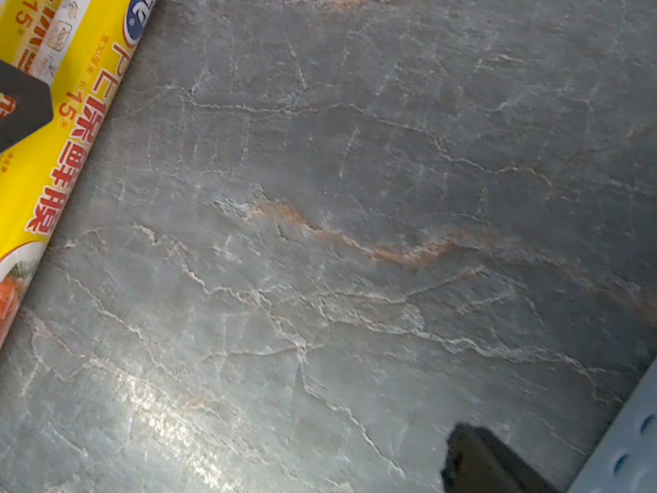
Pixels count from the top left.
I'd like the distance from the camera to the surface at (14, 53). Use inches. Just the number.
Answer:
7.6
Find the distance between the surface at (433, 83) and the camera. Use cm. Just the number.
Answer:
22.4
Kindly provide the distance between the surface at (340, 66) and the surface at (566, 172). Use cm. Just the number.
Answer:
9.8
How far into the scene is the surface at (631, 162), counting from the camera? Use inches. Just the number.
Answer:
8.7
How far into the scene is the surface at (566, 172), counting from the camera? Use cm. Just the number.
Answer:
22.1
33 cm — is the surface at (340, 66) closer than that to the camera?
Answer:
Yes.
